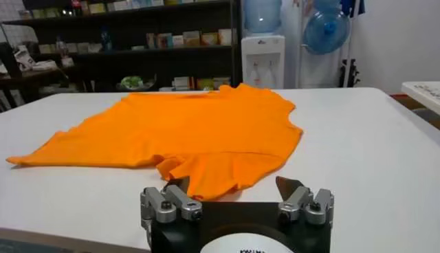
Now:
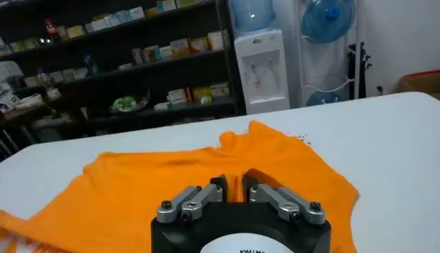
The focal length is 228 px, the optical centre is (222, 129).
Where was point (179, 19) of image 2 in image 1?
[194, 13]
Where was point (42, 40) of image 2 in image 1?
[64, 12]
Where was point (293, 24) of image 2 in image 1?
[296, 33]
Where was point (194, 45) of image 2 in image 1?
[204, 37]
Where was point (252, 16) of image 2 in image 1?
[261, 19]
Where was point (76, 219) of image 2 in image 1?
[110, 134]
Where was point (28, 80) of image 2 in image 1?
[42, 47]
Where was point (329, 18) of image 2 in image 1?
[326, 32]
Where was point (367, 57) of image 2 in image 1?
[356, 72]
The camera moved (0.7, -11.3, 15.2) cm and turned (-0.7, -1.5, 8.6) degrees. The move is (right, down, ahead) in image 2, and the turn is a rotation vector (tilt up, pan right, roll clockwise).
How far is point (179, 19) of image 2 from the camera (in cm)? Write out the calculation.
In image 1: (194, 13)
Lens distortion: small
Corrected for the turn = (194, 13) rotated by (0.7, 1.5, -8.6) degrees = (183, 15)
Parallax in x = 183 - 179 = 4 px, too small to triangulate
Depth by eye ~ 174.2 cm
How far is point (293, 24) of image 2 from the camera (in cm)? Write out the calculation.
In image 1: (296, 33)
Lens distortion: small
Corrected for the turn = (296, 33) rotated by (0.7, 1.5, -8.6) degrees = (287, 18)
Parallax in x = 287 - 293 = -6 px, too small to triangulate
Depth by eye ~ 161.5 cm
